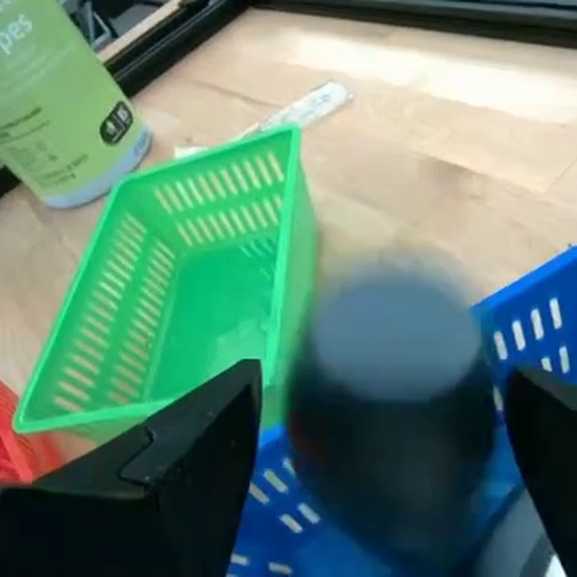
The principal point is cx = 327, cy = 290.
Q1. camera frame (x right, y down, z forward): where is the dark grey oblong bottle relative to the fingertip point, in inches?
A1. [0.1, 0.3, -0.3]

